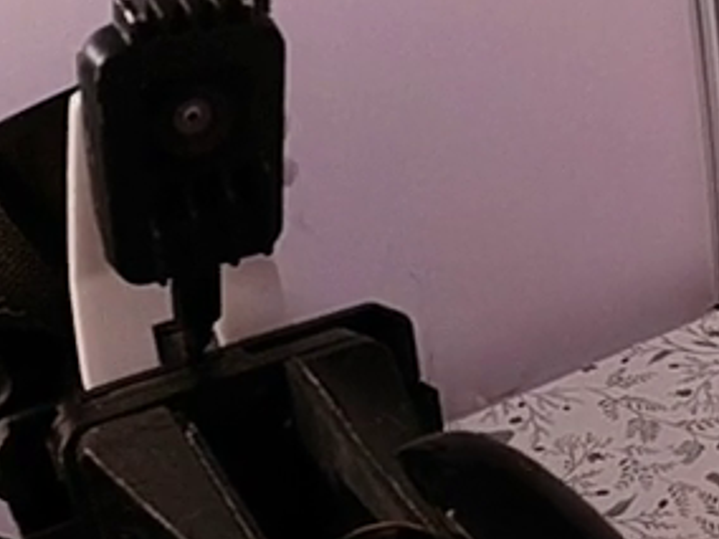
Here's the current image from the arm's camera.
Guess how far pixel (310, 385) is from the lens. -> 17 centimetres.
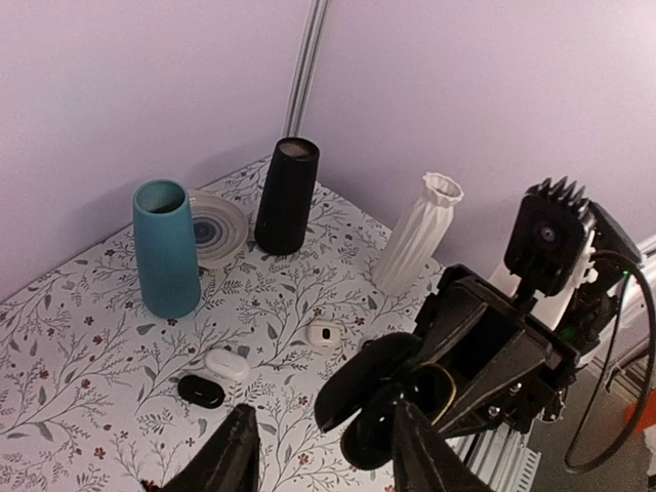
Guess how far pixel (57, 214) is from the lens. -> 46 centimetres.
